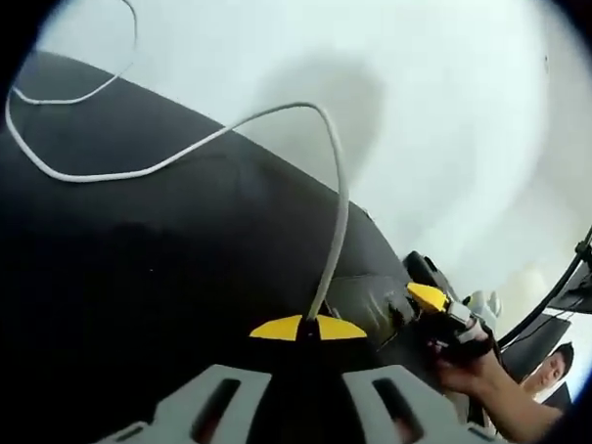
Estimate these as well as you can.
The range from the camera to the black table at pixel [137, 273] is 78 mm.
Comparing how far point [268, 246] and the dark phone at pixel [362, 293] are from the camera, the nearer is point [268, 246].
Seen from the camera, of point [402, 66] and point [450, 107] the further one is point [450, 107].
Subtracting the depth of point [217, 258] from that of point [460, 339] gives 48 mm.
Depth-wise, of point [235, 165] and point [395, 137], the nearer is point [235, 165].
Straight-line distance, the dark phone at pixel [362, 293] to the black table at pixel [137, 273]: 199 mm.
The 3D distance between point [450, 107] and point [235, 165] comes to 529 mm.
